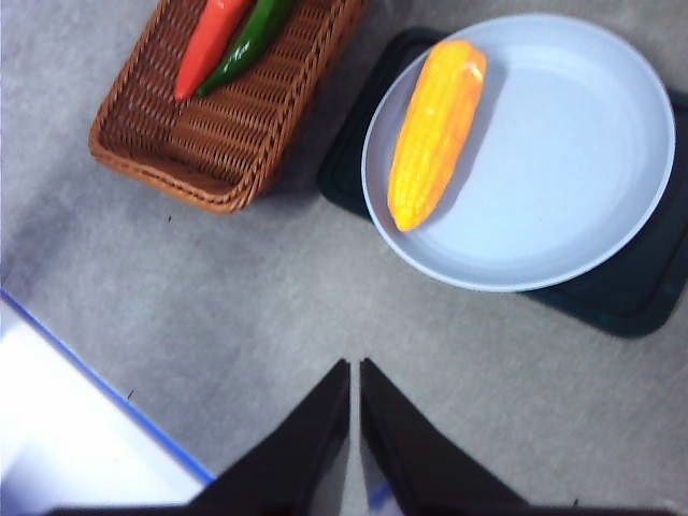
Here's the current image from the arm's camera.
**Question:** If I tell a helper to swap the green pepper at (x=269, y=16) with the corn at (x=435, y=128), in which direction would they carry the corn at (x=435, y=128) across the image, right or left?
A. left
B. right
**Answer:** A

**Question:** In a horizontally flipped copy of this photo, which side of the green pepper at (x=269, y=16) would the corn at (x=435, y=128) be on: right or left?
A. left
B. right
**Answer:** A

